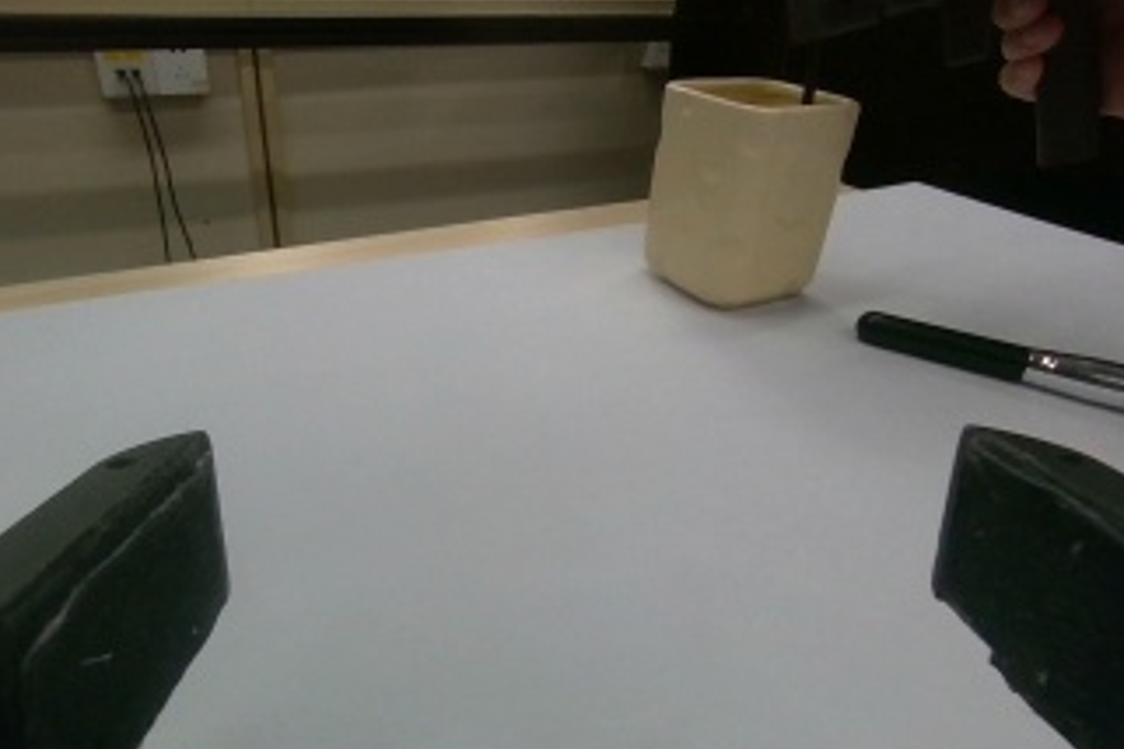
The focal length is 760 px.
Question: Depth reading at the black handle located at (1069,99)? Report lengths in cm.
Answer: 34.2 centimetres

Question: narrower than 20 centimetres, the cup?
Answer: Yes

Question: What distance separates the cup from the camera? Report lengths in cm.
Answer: 37.2 centimetres

